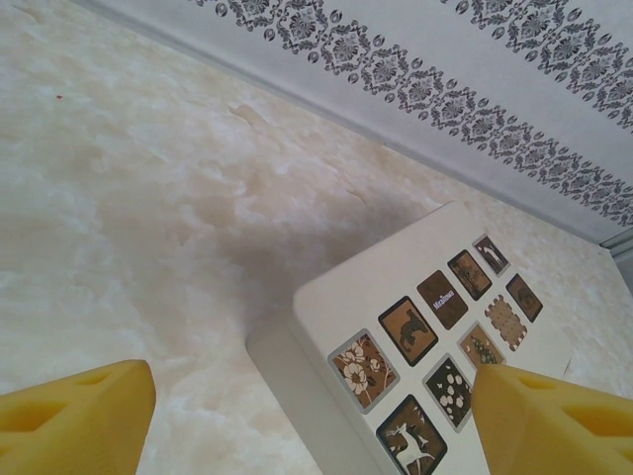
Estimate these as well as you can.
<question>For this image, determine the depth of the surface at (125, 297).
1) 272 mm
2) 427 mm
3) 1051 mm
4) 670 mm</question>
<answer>1)</answer>
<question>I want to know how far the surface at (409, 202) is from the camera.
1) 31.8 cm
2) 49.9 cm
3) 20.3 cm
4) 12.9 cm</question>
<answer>2)</answer>
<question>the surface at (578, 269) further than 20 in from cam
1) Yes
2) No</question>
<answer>1)</answer>
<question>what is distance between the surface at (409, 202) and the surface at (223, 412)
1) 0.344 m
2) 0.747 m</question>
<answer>1)</answer>
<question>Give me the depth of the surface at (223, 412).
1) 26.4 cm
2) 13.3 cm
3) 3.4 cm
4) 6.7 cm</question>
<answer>1)</answer>
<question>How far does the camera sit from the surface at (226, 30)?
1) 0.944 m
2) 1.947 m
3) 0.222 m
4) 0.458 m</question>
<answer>4)</answer>
